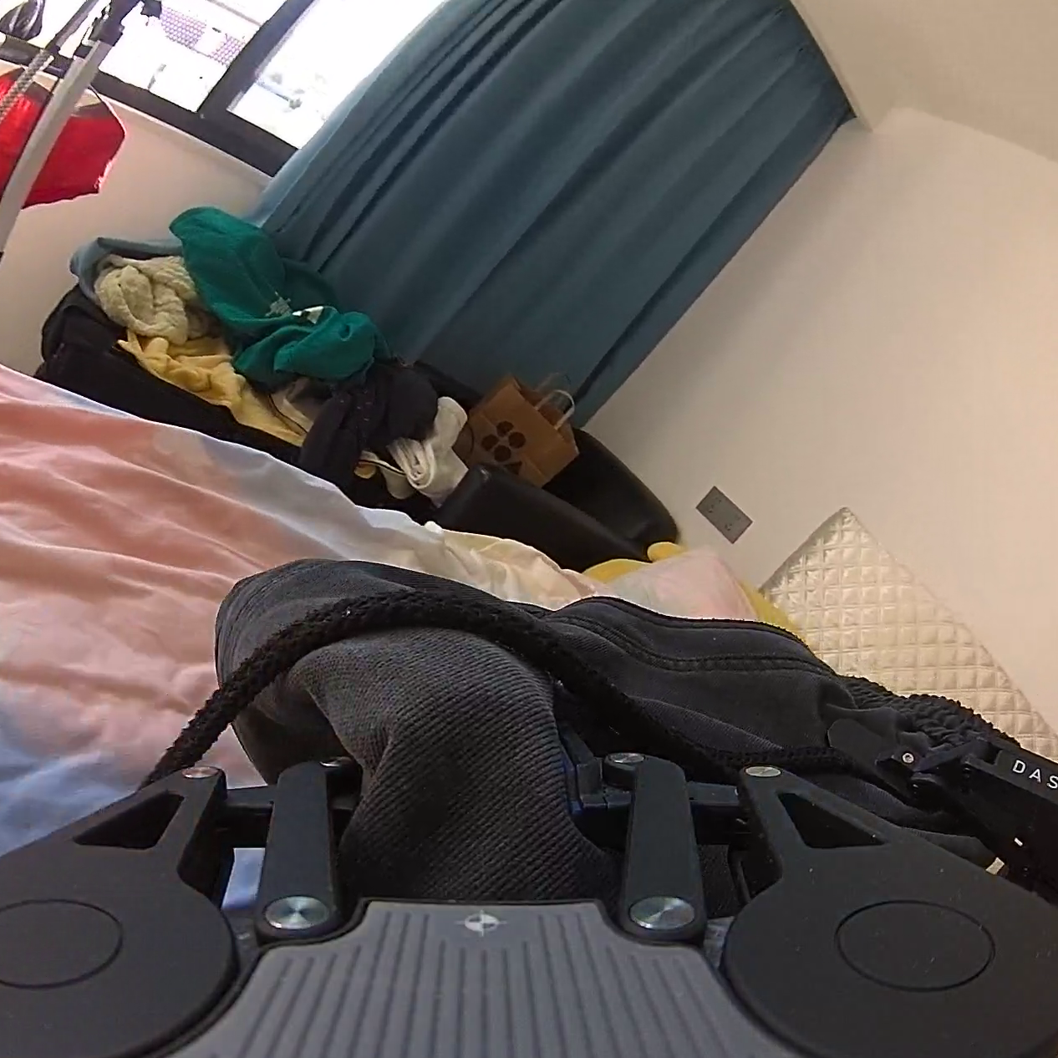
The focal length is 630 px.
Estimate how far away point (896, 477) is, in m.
1.312
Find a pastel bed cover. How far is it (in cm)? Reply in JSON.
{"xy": [22, 560], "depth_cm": 32.6}
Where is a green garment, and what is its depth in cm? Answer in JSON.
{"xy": [282, 322], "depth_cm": 120.8}
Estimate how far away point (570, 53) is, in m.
1.255
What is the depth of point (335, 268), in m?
1.461
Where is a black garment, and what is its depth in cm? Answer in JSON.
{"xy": [384, 405], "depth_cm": 130.5}
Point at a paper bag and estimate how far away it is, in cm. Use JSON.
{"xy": [519, 428], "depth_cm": 173.7}
